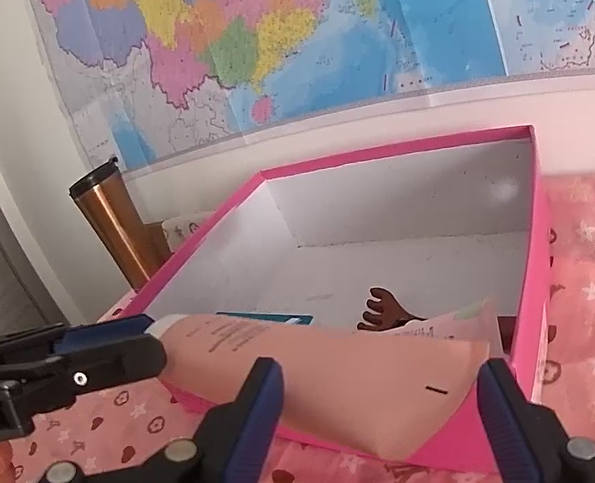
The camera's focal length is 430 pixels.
Input: How far back is the copper tumbler at x=112, y=221 relative to the spot at pixel x=303, y=297, as seen by the camera?
Output: Approximately 14.6cm.
Input: what is distance of the spot at pixel x=312, y=51 to the camera
Output: I'd say 40.3cm.
Input: Hey, which is nearer the camera, the spot at pixel x=421, y=215 or the spot at pixel x=256, y=187?
Output: The spot at pixel x=421, y=215 is in front.
Input: So how far away from us is the spot at pixel x=212, y=60 in this picture?
Output: Somewhere near 47.9cm.
Input: Where along the depth axis is the spot at pixel x=283, y=127, counting from the camera?
Output: Depth: 47.8cm.
